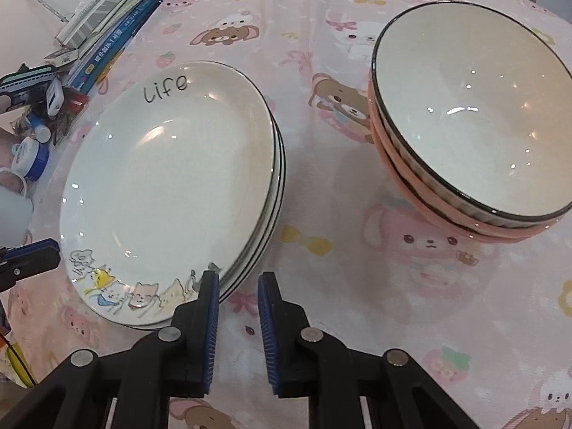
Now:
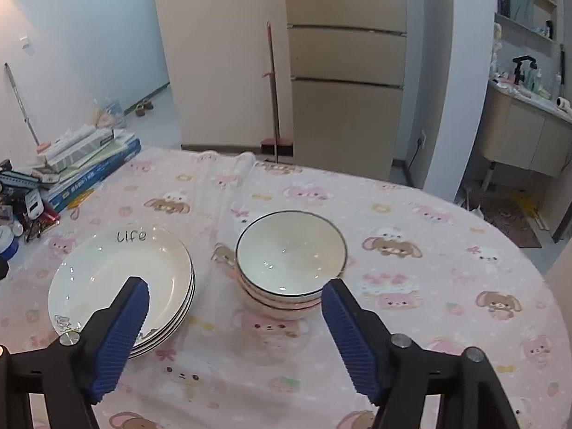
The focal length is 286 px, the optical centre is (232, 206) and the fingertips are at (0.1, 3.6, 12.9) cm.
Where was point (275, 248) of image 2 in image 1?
[438, 81]
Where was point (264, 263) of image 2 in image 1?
[428, 109]
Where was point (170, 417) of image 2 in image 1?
[252, 409]
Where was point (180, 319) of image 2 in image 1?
[264, 237]
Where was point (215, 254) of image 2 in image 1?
[315, 94]
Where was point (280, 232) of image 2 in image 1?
[442, 43]
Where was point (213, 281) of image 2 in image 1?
[320, 148]
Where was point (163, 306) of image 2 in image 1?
[231, 215]
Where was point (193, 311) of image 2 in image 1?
[286, 214]
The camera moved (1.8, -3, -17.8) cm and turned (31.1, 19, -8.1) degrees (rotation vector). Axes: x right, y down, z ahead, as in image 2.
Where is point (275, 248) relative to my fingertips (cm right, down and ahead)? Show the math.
In image 1: (438, 81)
Lens distortion: too large to triangulate
Depth by eye ≈ 32.2 cm
Right of the camera = (x − centre x) × depth / focal length = (275 − 232) × 32.2 / 286 = 4.8 cm
Down from the camera = (y − centre y) × depth / focal length = (248 − 206) × 32.2 / 286 = 4.7 cm
From the fingertips = (right, down, depth) − fingertips = (4.8, 4.7, 32.2) − (0.1, 3.6, 12.9) = (4.7, 1.1, 19.3) cm
Is that point where the fingertips would close? no
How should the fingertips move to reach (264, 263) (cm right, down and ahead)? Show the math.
In image 1: (428, 109)
Lens distortion: too large to triangulate
Depth by eye ≈ 31.0 cm
Right of the camera ≈ 3.6 cm
Down from the camera ≈ 6.3 cm
From the fingertips = (right, down, depth) − fingertips = (3.6, 6.3, 31.0) − (0.1, 3.6, 12.9) = (3.5, 2.7, 18.1) cm
Is that point where the fingertips would close? no
